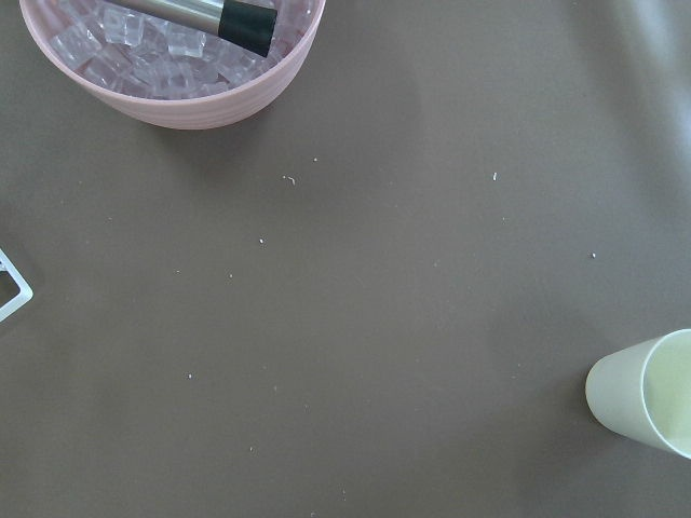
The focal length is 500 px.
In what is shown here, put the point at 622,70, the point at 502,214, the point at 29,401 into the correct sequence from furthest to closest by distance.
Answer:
the point at 622,70 > the point at 502,214 > the point at 29,401

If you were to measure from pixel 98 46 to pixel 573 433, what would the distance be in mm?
435

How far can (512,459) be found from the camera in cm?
35.7

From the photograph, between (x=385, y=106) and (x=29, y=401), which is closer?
(x=29, y=401)

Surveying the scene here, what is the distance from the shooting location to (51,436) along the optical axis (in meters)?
0.341

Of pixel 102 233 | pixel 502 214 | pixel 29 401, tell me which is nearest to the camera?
pixel 29 401

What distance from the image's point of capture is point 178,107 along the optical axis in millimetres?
310

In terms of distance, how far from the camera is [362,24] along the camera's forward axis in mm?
440

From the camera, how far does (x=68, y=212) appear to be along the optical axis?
38.1 cm

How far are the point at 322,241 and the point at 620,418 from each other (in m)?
0.238

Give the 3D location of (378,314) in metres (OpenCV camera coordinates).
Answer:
(0.024, 0.040, 0.377)

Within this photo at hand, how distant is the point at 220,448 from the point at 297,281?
12.9cm

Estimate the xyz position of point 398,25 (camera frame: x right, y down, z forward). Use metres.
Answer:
(0.047, -0.209, 0.442)

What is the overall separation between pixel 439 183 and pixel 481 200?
35 mm

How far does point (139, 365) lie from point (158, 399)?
2.8 cm

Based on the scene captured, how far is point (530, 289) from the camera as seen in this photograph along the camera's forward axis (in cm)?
38.9

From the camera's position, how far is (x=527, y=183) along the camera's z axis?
41.2 centimetres

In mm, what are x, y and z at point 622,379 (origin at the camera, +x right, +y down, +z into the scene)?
(177, 75, 321)

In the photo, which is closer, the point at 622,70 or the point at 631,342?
the point at 631,342

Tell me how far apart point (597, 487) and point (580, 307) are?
0.130 metres

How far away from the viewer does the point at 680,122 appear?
0.437m

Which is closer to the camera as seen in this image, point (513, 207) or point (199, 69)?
point (199, 69)

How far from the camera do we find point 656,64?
0.450m
